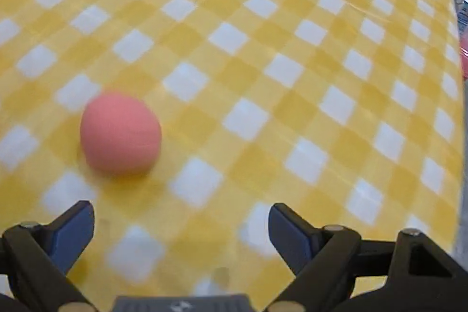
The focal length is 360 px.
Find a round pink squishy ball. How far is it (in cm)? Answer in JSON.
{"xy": [120, 133], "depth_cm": 20.5}
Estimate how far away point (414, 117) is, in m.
0.281
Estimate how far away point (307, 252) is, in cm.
9.4
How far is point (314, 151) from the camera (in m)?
0.254
